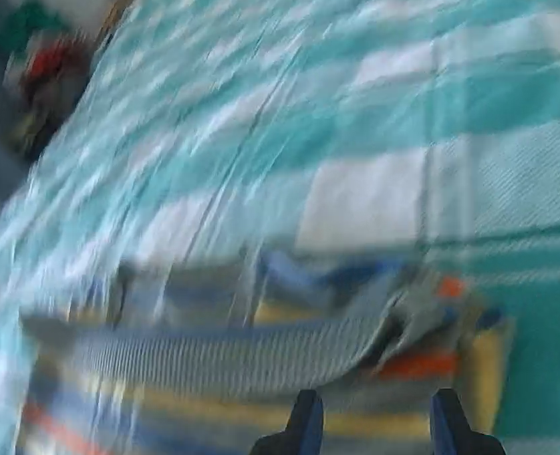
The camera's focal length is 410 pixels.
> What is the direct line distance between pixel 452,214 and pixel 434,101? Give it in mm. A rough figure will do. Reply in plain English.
Around 110 mm.
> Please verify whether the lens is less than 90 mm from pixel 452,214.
Nope
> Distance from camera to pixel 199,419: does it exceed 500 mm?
Nope
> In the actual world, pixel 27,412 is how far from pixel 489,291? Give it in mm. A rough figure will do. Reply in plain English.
About 415 mm, straight-line.
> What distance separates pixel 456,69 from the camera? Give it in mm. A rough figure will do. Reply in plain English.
284 mm, roughly.
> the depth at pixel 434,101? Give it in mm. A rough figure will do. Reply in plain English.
Close to 271 mm.
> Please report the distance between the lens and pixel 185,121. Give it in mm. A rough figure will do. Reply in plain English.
Looks like 536 mm.
